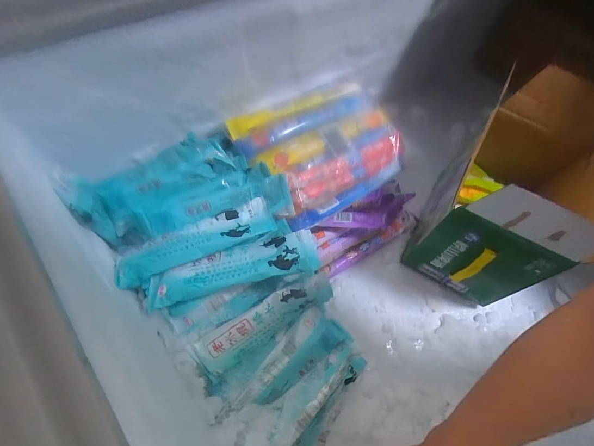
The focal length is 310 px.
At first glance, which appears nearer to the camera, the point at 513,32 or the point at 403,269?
the point at 403,269

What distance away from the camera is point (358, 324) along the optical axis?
56.1cm

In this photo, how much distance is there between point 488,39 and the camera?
79.3cm

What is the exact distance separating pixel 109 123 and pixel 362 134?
392 millimetres

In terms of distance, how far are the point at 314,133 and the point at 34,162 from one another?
0.383m

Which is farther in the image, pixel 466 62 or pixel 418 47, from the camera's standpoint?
pixel 466 62

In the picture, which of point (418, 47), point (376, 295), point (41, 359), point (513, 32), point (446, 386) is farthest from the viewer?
point (513, 32)

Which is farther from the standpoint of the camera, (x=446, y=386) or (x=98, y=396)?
(x=446, y=386)

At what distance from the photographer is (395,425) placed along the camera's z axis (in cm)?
48.5

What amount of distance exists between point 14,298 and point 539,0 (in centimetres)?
111.7

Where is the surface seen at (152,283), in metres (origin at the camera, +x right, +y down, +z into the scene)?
(-0.173, 0.073, 0.375)

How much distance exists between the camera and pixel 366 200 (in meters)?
0.551

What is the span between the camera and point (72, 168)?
40.1cm

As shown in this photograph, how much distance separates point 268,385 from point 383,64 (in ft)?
2.289

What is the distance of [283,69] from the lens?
52.2 centimetres

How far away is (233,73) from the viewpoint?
46.3 centimetres

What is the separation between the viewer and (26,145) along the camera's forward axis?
34.9 cm

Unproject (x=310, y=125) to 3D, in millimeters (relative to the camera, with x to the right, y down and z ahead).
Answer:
(24, -169, 547)

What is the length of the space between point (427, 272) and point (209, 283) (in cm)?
42.8

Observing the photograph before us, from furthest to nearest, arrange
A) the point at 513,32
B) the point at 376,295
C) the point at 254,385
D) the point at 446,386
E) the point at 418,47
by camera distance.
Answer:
1. the point at 513,32
2. the point at 418,47
3. the point at 376,295
4. the point at 446,386
5. the point at 254,385

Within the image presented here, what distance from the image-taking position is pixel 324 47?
637 millimetres

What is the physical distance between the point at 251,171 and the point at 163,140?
150 millimetres

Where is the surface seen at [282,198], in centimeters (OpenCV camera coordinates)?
(-2.1, -3.5, 44.6)
